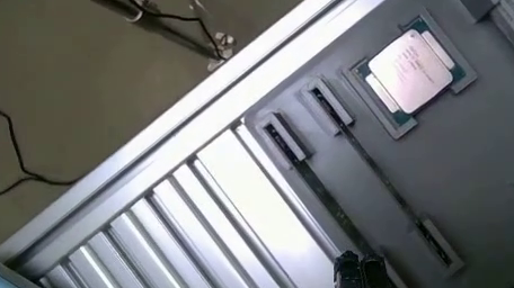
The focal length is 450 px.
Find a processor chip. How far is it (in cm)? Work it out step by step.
Location: (413, 73)
Opposite edges: (388, 45), (431, 98)
Size in pixels = √((431 − 388)² + (98 − 45)²) = 68 px
Real size ≈ 4.3 cm
Depth = focal length × real size / size in pixels = 450 × 4.3 / 68 = 28.5 cm
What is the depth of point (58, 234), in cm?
31.6
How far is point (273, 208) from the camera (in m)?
0.30
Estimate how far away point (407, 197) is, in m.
0.29
